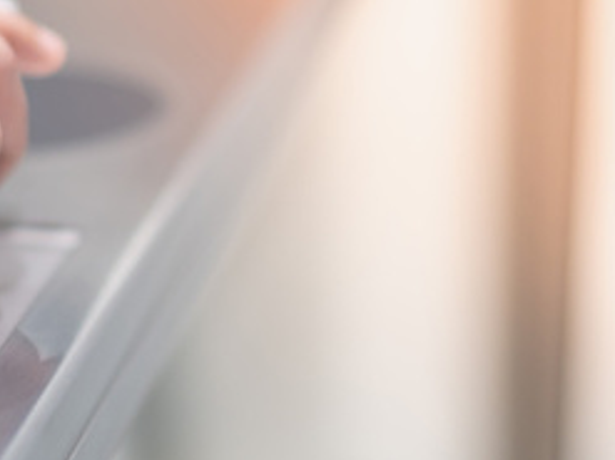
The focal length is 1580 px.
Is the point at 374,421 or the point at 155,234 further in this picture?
the point at 374,421

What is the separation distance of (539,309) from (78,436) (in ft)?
1.95

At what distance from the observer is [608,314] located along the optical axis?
1.08m

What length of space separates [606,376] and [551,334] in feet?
0.22

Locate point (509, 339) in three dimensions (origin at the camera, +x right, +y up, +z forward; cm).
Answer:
(13, -7, 105)

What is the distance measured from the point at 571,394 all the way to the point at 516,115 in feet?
0.75

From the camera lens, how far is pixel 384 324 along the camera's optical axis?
97cm

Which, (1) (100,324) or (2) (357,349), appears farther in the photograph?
(2) (357,349)

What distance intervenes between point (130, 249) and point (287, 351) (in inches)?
12.8

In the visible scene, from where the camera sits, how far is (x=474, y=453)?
994mm

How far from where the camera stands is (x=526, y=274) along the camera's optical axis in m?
1.10

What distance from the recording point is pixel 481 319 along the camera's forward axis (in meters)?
1.04

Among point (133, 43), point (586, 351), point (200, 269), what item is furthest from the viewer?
point (586, 351)

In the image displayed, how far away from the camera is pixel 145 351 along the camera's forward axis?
2.09 feet

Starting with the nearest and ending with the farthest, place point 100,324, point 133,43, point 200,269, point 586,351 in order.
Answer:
point 100,324, point 200,269, point 133,43, point 586,351

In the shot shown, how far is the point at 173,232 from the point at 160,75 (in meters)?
0.17

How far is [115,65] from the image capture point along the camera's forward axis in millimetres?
831

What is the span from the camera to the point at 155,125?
738 mm

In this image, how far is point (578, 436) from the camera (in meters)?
1.01

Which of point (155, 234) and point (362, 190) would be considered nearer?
point (155, 234)

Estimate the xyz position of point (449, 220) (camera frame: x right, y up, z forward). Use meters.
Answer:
(0.09, 0.01, 1.05)

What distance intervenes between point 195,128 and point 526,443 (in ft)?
1.28

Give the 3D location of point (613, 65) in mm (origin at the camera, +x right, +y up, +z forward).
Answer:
(228, 122, 1185)
